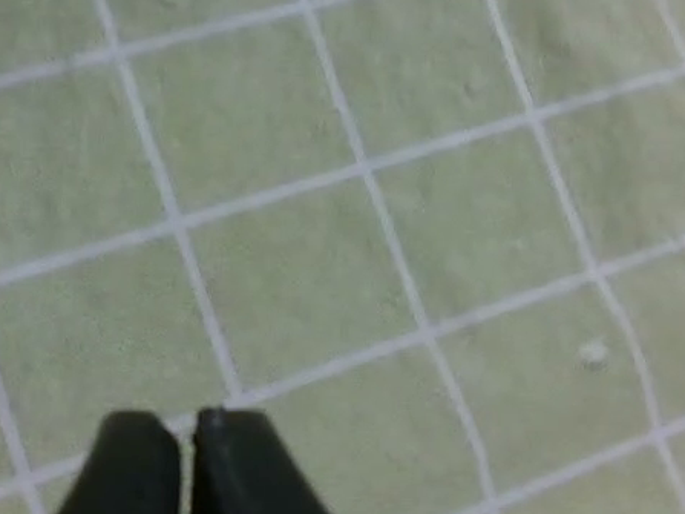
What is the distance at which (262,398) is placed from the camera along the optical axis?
0.295 meters

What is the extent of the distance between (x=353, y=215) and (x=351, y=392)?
0.129 ft

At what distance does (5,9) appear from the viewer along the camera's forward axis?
285 mm

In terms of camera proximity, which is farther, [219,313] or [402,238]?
[402,238]

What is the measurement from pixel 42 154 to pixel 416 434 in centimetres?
10.2

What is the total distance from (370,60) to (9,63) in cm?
8.5

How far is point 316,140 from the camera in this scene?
1.023ft

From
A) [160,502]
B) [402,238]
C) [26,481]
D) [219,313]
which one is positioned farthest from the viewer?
[402,238]

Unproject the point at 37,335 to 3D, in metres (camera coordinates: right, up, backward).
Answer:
(-0.061, -0.016, -0.276)

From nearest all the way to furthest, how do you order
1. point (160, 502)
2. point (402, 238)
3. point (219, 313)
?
point (160, 502) → point (219, 313) → point (402, 238)

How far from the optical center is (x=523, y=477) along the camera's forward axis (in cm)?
31.9

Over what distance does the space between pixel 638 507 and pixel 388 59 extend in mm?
116

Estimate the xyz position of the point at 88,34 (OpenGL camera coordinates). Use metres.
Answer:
(-0.054, 0.048, -0.292)

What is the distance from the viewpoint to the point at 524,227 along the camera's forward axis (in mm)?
332

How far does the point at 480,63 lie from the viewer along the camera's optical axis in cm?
33.4

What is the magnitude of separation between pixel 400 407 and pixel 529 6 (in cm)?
10.5

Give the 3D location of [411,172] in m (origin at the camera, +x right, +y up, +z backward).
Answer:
(0.016, 0.019, -0.321)

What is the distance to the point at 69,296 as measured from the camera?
0.920 ft

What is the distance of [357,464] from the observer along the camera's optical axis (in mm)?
302

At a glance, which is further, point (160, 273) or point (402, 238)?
point (402, 238)

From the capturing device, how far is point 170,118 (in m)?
0.297

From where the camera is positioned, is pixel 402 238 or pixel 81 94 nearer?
pixel 81 94

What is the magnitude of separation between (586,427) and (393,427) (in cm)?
4.9
